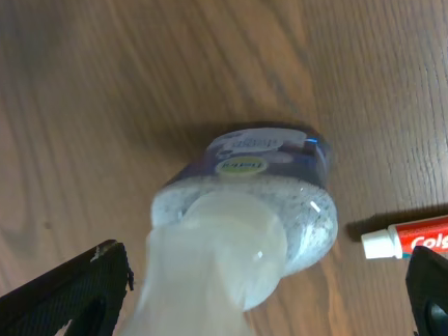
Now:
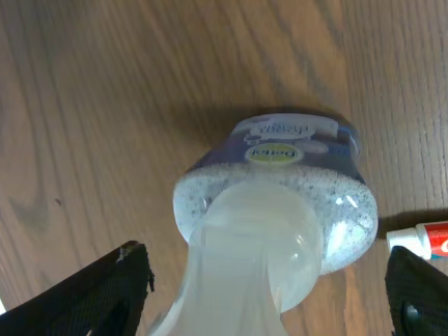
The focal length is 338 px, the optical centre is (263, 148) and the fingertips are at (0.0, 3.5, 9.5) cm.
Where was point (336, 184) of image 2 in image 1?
[296, 190]
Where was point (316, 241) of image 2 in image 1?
[279, 243]
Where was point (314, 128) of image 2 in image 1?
[282, 140]
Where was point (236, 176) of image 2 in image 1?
[207, 188]
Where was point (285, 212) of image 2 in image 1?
[250, 218]
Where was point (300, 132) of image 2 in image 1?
[268, 144]
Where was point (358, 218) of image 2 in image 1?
[318, 220]
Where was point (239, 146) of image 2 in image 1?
[211, 161]
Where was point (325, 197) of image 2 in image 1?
[287, 202]
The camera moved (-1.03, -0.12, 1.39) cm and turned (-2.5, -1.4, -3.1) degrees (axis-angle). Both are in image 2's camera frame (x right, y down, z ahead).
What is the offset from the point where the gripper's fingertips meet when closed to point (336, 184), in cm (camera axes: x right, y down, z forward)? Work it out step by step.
In image 1: (296, 190)
Lens distortion: small
Corrected for the turn = (296, 190) rotated by (2.5, 1.4, 3.1) degrees = (302, 177)
Disparity in x = 302 - 336 = -34 px
Pixels from centre = 302 - 263 = 39 px
Depth = (focal length * move right - pixels from centre * move ahead) / disparity = (338 * (-1.03) - 39 * 1.39) / (-34) = (-348.14 - 54.21) / (-34) = -402.35 / (-34) = 11.8 cm
Right of the camera = (x - centre x) * depth / focal length = (336 - 263) * 11.8 / 338 = 2.5 cm
Down from the camera = (y - centre y) * depth / focal length = (184 - 148) * 11.8 / 338 = 1.3 cm
From the fingertips = (right, down, depth) - fingertips = (2.5, 1.3, 11.8) - (0.0, 3.5, 9.5) = (2.5, -2.2, 2.3) cm
Between the fingers? no
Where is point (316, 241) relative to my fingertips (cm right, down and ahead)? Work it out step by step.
In image 1: (279, 243)
Lens distortion: small
Corrected for the turn = (279, 243) rotated by (2.5, 1.4, 3.1) degrees = (282, 228)
Disparity in x = 282 - 316 = -34 px
Pixels from centre = 282 - 263 = 19 px
Depth = (focal length * move right - pixels from centre * move ahead) / disparity = (338 * (-1.03) - 19 * 1.39) / (-34) = (-348.14 - 26.41) / (-34) = -374.55 / (-34) = 11.0 cm
Right of the camera = (x - centre x) * depth / focal length = (316 - 263) * 11.0 / 338 = 1.7 cm
Down from the camera = (y - centre y) * depth / focal length = (241 - 148) * 11.0 / 338 = 3.0 cm
From the fingertips = (right, down, depth) - fingertips = (1.7, 3.0, 11.0) - (0.0, 3.5, 9.5) = (1.7, -0.5, 1.5) cm
Between the fingers? no
